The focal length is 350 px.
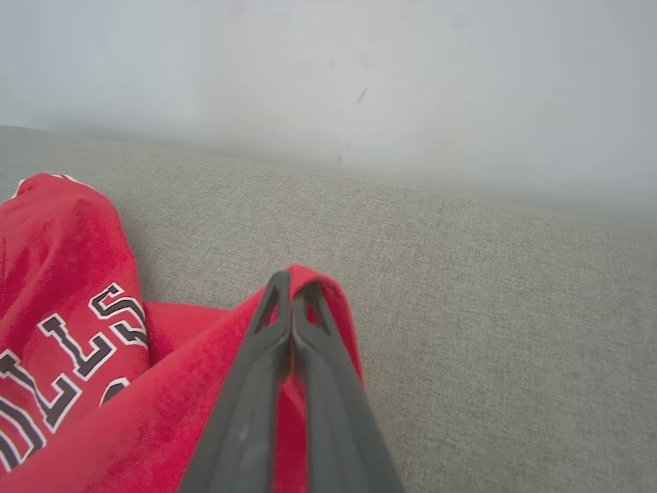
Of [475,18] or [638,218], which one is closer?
[475,18]

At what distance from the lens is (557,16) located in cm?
27.2

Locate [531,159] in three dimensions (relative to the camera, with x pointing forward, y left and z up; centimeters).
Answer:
(36.0, -20.2, 8.6)

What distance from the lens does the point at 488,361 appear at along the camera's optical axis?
0.190m

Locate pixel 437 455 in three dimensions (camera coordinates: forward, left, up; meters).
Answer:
(0.163, -0.053, -0.102)

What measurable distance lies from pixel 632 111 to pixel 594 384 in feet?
0.806

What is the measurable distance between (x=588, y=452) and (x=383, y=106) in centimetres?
33.4

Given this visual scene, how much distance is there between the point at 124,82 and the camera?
0.485m

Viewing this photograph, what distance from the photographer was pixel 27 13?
0.442 meters

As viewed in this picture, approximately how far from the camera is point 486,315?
20.7 cm

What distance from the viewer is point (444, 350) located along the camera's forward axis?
195 mm

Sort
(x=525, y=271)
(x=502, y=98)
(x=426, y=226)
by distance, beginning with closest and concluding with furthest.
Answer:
(x=525, y=271)
(x=426, y=226)
(x=502, y=98)

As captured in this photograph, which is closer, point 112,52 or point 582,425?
point 582,425

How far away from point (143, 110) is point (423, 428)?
56.3cm

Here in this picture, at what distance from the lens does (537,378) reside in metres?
0.182

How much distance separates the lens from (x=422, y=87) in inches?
13.68

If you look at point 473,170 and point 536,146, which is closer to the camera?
point 536,146

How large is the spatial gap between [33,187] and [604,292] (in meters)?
0.399

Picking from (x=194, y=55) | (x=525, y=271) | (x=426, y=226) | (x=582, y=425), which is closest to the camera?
(x=582, y=425)

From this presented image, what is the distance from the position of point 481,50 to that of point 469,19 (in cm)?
2.7

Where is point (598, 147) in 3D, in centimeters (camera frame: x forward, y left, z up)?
(32.8, -24.5, 9.0)

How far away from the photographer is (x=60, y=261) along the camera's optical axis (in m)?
0.208
